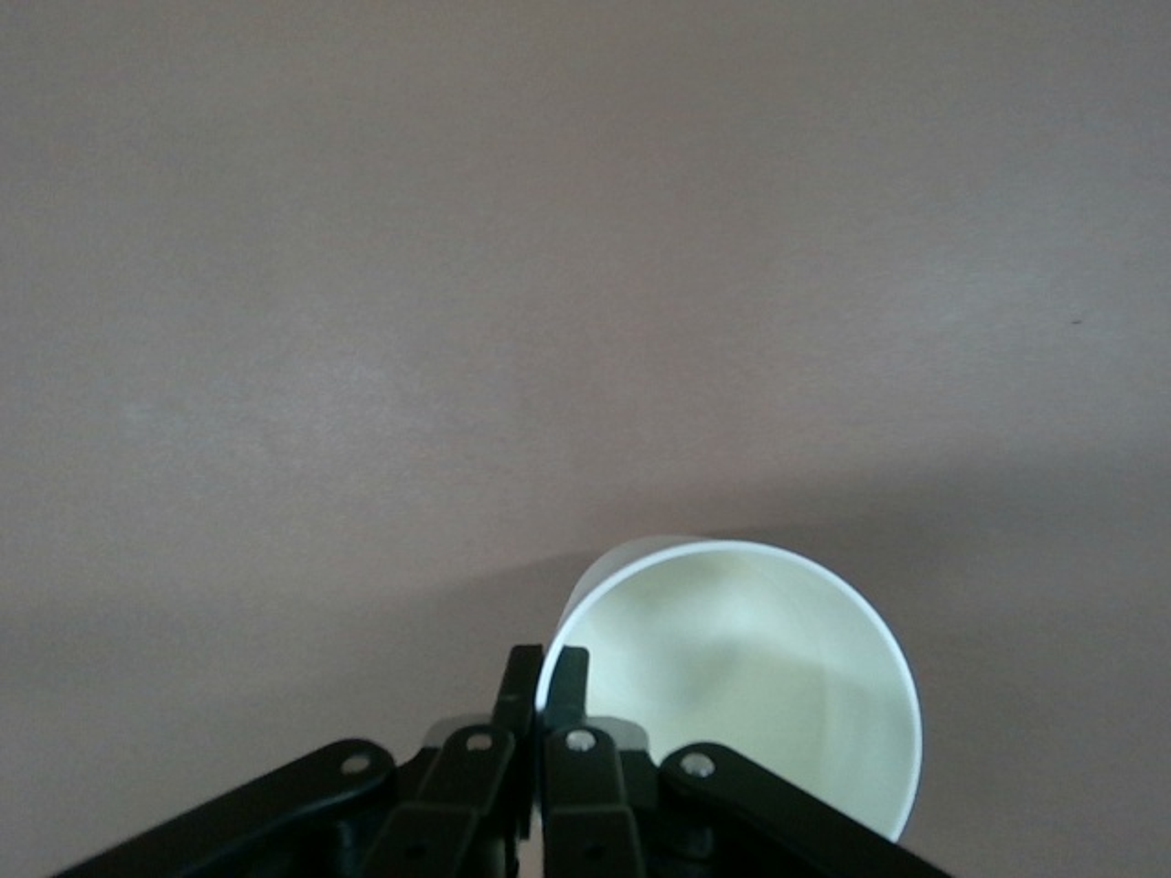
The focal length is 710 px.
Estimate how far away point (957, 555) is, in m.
0.248
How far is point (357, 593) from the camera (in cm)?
25.1
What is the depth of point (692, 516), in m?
0.250
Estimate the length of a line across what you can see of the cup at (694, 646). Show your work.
Real span ≈ 7.4 cm
Edges: (567, 604), (919, 722)
Apparent span = √((919 - 567)² + (722 - 604)²) = 371 px
